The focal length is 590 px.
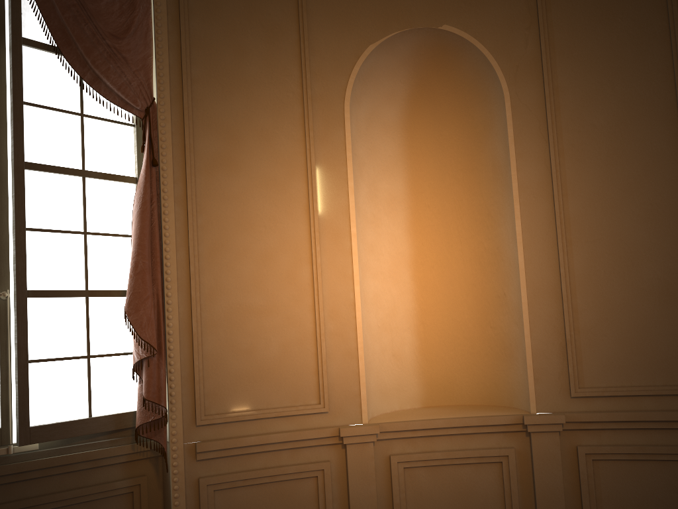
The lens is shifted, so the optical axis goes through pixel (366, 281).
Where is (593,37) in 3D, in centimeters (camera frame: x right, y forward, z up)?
(127, 328, 136)

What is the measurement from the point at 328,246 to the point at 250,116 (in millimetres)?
838

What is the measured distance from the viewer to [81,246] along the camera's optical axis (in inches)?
118

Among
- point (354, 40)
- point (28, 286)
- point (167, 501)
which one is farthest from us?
point (354, 40)

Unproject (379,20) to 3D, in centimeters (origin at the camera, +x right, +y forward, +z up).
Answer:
(8, 344, 153)

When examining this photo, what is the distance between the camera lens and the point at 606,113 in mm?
3244

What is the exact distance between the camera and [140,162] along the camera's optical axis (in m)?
3.24

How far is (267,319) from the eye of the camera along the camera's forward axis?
10.4 feet

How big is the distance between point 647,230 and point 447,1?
1740 millimetres

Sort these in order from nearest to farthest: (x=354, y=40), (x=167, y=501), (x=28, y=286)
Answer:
(x=28, y=286), (x=167, y=501), (x=354, y=40)

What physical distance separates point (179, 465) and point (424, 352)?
5.27ft

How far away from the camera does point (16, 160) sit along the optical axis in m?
2.79

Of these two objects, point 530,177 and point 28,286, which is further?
point 530,177

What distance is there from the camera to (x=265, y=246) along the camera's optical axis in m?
3.22

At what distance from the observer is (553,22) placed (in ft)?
11.0

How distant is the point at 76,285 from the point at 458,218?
2.24 meters

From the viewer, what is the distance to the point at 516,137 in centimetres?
335

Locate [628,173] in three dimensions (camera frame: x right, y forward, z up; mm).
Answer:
(1424, 3193, 588)

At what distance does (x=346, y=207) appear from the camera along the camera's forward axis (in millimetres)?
3329

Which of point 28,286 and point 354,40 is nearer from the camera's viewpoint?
point 28,286

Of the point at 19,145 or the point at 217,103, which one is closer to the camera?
the point at 19,145

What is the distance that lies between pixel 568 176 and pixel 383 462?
1.89 m

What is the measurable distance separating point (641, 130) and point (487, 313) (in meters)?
1.33
